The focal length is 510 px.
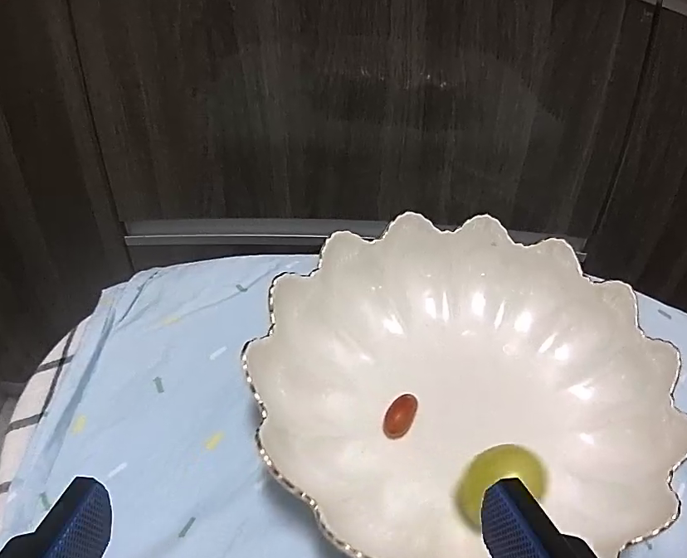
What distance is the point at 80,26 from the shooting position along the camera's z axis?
427mm

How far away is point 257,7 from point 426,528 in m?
0.454

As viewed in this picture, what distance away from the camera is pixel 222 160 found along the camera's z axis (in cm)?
54.2

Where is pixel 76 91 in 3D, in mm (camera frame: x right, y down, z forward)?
(-280, -213, 473)

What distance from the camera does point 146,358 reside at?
357 mm

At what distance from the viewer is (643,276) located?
2.082 ft

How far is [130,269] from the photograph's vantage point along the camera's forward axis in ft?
2.091

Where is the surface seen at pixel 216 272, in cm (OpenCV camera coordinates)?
(-11.1, -0.7, 43.8)

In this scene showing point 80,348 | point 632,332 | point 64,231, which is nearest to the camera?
point 632,332

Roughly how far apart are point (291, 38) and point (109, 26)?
184mm

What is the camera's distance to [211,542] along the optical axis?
0.837 ft

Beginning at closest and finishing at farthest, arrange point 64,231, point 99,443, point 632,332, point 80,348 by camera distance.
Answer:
point 99,443 → point 632,332 → point 80,348 → point 64,231

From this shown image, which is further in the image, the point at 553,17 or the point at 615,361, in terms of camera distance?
the point at 553,17

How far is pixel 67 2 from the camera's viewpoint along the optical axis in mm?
408

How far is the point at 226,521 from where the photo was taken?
267 millimetres

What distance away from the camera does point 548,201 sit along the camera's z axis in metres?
0.569

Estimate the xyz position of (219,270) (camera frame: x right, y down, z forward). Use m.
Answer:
(-0.109, -0.008, 0.441)

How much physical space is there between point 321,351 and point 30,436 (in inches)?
8.59

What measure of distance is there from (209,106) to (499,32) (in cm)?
30.2

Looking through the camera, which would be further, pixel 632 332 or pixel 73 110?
pixel 73 110

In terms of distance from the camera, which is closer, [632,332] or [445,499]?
[445,499]

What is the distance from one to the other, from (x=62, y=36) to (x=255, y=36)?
203 millimetres

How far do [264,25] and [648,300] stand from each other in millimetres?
446
